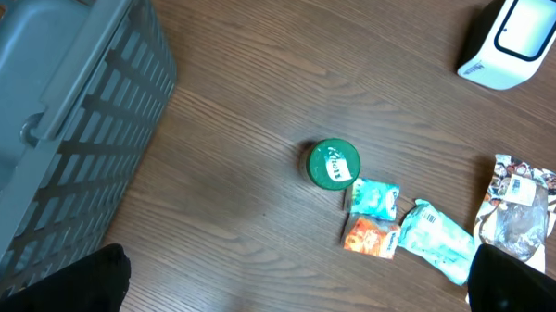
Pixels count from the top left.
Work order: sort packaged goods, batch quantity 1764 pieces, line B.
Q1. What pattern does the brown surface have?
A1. It has a wood grain pattern.

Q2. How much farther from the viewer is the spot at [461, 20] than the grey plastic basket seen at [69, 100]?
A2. 316 mm more distance.

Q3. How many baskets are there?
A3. There is one basket.

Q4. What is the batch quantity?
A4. The batch quantity is 1764 pieces.

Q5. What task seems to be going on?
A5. The gripper seems to be picking up small items, perhaps to put them in the basket.

